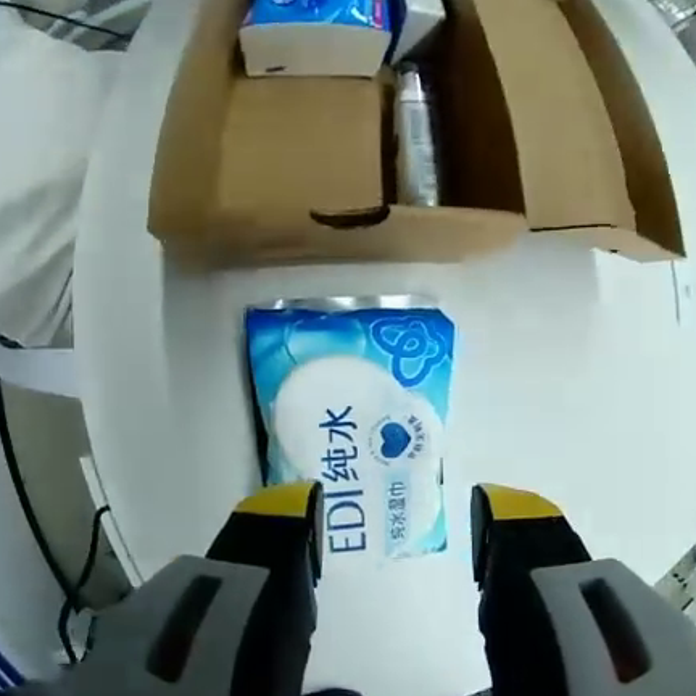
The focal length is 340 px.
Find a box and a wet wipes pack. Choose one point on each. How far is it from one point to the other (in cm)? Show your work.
Box: at (550, 144), depth ≈ 14.3 cm
Wet wipes pack: at (350, 381), depth ≈ 13.9 cm
Offset across the image ≈ 15.6 cm
Depth offset = 14.3 - 13.9 = 0.4 cm
Straight-line distance = sqrt(offset across the image^2 + depth offset^2) = sqrt(15.6^2 + 0.4^2) = 15.6 cm
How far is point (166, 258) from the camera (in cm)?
17.5
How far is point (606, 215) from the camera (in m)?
0.171
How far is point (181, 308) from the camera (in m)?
0.178
